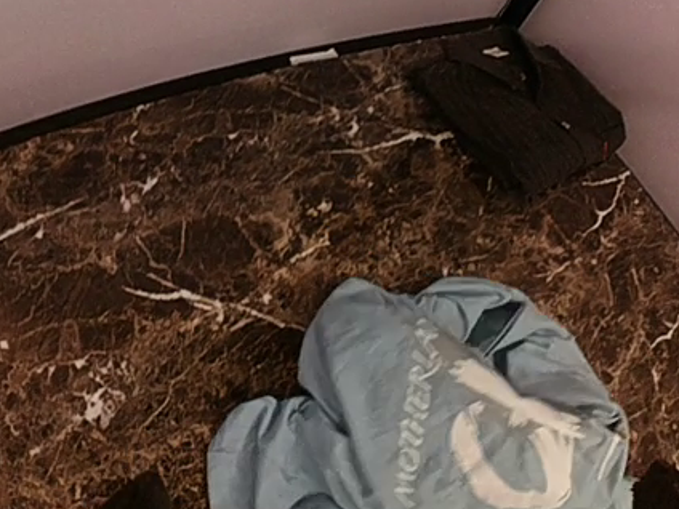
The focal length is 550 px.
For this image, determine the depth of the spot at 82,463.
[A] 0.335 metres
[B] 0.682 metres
A
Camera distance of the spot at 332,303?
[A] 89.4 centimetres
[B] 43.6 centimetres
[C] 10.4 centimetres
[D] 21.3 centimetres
B
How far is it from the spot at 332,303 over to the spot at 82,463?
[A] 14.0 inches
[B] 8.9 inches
B
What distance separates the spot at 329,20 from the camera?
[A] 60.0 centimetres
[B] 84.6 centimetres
A
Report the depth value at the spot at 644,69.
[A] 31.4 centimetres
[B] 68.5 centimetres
B
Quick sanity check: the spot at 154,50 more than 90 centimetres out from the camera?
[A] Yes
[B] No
B
